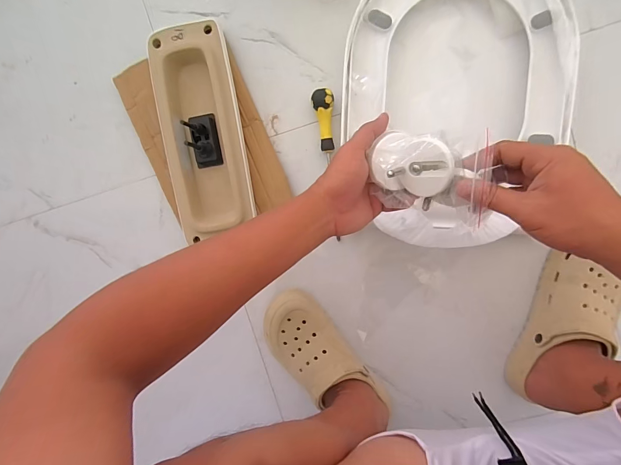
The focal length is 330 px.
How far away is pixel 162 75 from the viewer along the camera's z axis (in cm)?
47.5

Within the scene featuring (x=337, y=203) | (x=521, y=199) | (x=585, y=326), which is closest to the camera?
(x=521, y=199)

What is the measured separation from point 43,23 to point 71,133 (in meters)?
0.165

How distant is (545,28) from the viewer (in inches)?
18.08

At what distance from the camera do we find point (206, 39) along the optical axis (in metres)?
0.464

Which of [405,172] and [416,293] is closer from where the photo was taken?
[405,172]

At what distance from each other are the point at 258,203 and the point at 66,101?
35.0 cm

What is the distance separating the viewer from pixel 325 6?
500 mm

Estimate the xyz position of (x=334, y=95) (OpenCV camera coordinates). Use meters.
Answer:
(0.038, -0.218, 0.516)

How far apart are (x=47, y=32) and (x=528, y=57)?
2.382ft

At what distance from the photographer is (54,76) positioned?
1.690 feet

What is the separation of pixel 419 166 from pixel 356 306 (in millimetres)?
305

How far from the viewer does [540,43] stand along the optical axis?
1.518 feet

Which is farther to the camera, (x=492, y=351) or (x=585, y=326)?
(x=492, y=351)

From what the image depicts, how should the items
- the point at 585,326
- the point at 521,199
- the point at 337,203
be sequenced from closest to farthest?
the point at 521,199, the point at 337,203, the point at 585,326

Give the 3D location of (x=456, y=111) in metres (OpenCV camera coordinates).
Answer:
(0.215, -0.179, 0.480)

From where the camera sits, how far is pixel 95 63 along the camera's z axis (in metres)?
0.522

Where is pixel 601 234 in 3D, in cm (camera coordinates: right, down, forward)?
(22.0, 0.1, 24.6)

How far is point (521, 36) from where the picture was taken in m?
0.465

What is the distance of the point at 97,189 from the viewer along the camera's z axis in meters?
0.559

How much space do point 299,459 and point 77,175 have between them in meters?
0.556

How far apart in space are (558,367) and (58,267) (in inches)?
31.70
